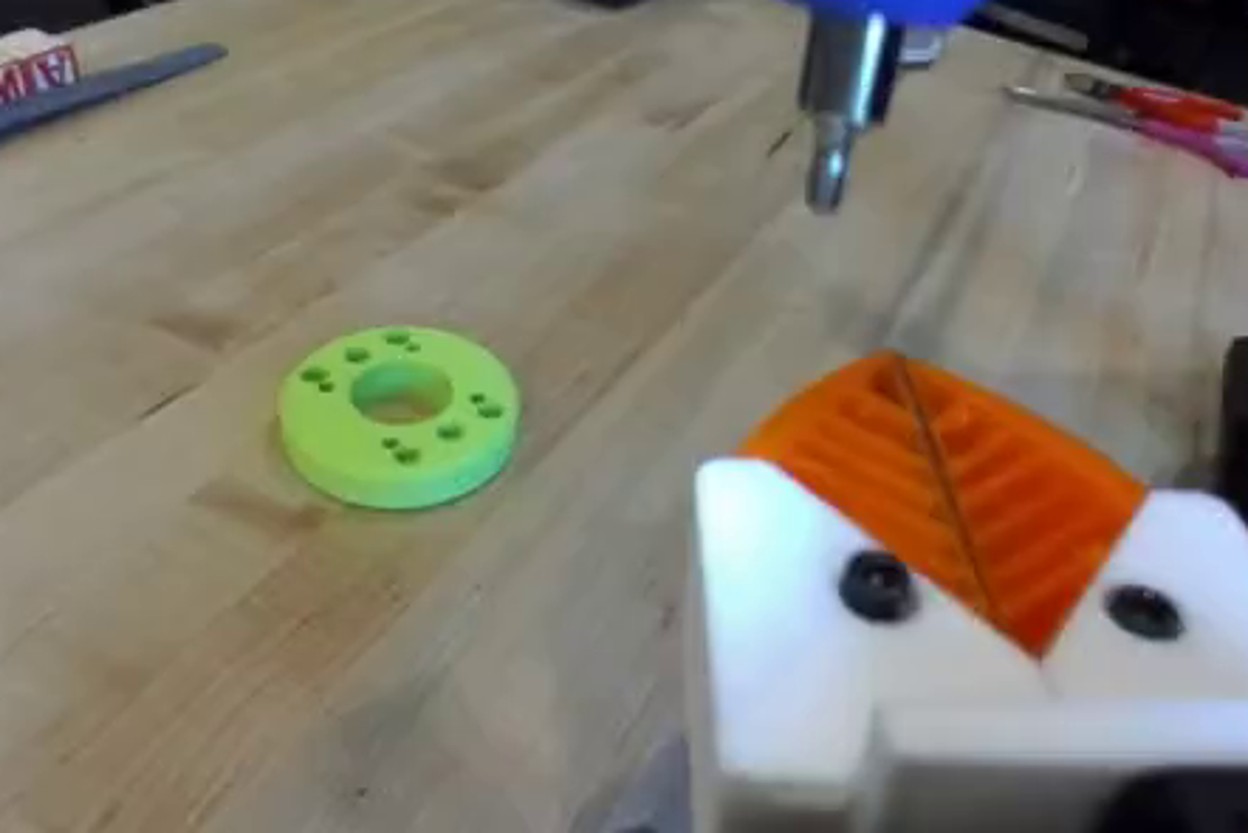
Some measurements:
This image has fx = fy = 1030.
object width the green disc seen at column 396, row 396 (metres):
0.09
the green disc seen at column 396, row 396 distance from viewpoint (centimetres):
41
